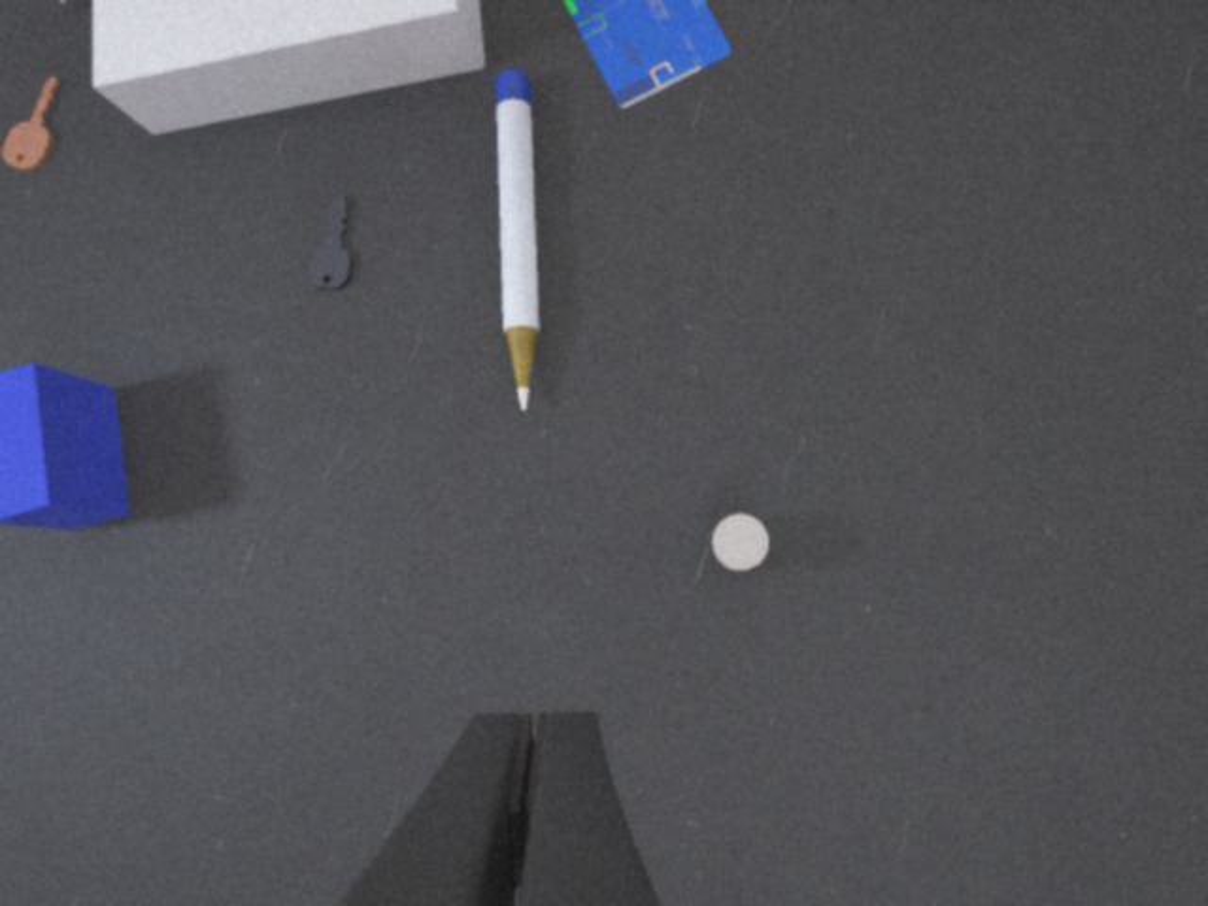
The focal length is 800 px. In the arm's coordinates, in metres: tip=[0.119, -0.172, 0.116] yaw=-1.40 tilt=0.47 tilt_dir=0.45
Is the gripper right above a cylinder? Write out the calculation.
Cylinder: at (740, 542)
Going straight down, the gripper lands at: (660, 637)
Offset right in the picture: about 0.032 m
Offset up in the picture: about 0.035 m
Picture right, in the arm's axes = (cos(yaw), sin(yaw)) = (cos(-1.40), sin(-1.40)) = (0.170, -0.985)
Picture up, in the arm's axes = (-sin(yaw), cos(yaw)) = (0.985, 0.170)
Move = offset right * picture right + offset up * picture up = 0.032 * (0.170, -0.985) + 0.035 * (0.985, 0.170) = (0.040, -0.026) m
Goal = tip + move = (0.119, -0.172) + (0.040, -0.026) = (0.159, -0.198) m
Length of the move = sqrt(0.040^2 + (-0.026)^2) = 0.048 m
Lined up (within 0.02 m)? 0.048 >= 0.02, so no
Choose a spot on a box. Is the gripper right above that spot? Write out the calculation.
Box: at (270, 53)
Going straight down, the gripper lands at: (660, 637)
Offset right in the picture: about -0.155 m
Offset up in the picture: about 0.245 m
Picture right, in the arm's axes = (cos(yaw), sin(yaw)) = (cos(-1.40), sin(-1.40)) = (0.170, -0.985)
Picture up, in the arm's axes = (-sin(yaw), cos(yaw)) = (0.985, 0.170)
Move = offset right * picture right + offset up * picture up = -0.155 * (0.170, -0.985) + 0.245 * (0.985, 0.170) = (0.215, 0.194) m
Goal = tip + move = (0.119, -0.172) + (0.215, 0.194) = (0.334, 0.022) m
Length of the move = sqrt(0.215^2 + 0.194^2) = 0.290 m
Lined up (within 0.02 m)? 0.290 >= 0.02, so no
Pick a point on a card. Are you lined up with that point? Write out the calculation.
Card: at (648, 42)
Going straight down, the gripper lands at: (660, 637)
Offset right in the picture: about 0.003 m
Offset up in the picture: about 0.256 m
Picture right, in the arm's axes = (cos(yaw), sin(yaw)) = (cos(-1.40), sin(-1.40)) = (0.170, -0.985)
Picture up, in the arm's axes = (-sin(yaw), cos(yaw)) = (0.985, 0.170)
Move = offset right * picture right + offset up * picture up = 0.003 * (0.170, -0.985) + 0.256 * (0.985, 0.170) = (0.253, 0.041) m
Goal = tip + move = (0.119, -0.172) + (0.253, 0.041) = (0.372, -0.131) m
Length of the move = sqrt(0.253^2 + 0.041^2) = 0.256 m
Lined up (within 0.02 m)? 0.256 >= 0.02, so no
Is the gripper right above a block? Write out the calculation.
Block: at (59, 450)
Going straight down, the gripper lands at: (660, 637)
Offset right in the picture: about -0.237 m
Offset up in the picture: about 0.078 m
Picture right, in the arm's axes = (cos(yaw), sin(yaw)) = (cos(-1.40), sin(-1.40)) = (0.170, -0.985)
Picture up, in the arm's axes = (-sin(yaw), cos(yaw)) = (0.985, 0.170)
Move = offset right * picture right + offset up * picture up = -0.237 * (0.170, -0.985) + 0.078 * (0.985, 0.170) = (0.037, 0.247) m
Goal = tip + move = (0.119, -0.172) + (0.037, 0.247) = (0.156, 0.075) m
Length of the move = sqrt(0.037^2 + 0.247^2) = 0.250 m
Lined up (within 0.02 m)? 0.250 >= 0.02, so no
